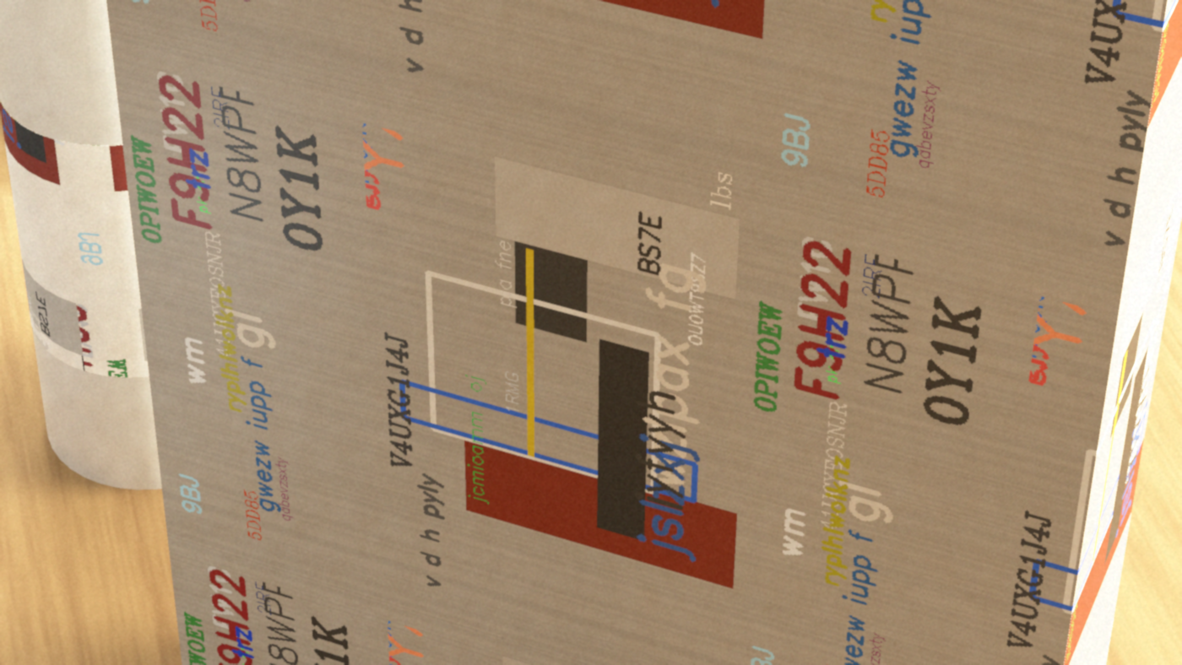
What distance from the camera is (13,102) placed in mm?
735

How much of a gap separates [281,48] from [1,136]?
1.245 feet

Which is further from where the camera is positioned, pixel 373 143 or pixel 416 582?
pixel 416 582

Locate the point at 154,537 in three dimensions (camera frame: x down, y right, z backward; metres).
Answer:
(0.055, -0.116, -0.789)

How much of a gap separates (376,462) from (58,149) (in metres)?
0.153

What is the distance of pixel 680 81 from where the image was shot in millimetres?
538

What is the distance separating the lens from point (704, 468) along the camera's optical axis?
0.594 meters

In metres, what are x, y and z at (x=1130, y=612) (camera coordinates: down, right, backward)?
(0.073, 0.140, -0.770)

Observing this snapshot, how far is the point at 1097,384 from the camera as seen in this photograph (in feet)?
1.776

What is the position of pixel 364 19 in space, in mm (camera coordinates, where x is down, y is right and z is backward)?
(-59, -43, -559)

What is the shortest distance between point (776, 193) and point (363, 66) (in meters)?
0.084

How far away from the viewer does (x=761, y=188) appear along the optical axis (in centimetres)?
54.5

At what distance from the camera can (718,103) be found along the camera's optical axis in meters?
0.537

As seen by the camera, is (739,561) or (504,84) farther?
(739,561)

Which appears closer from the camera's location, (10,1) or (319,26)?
(319,26)

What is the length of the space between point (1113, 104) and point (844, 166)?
5.4 cm

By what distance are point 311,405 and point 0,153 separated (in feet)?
1.074

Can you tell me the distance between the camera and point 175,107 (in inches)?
23.30

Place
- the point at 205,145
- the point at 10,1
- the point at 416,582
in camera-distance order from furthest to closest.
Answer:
the point at 10,1 > the point at 416,582 > the point at 205,145

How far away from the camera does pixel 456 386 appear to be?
608mm

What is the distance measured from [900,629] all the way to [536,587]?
0.083m

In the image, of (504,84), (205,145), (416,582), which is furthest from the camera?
(416,582)

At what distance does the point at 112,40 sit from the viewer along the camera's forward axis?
0.588 metres
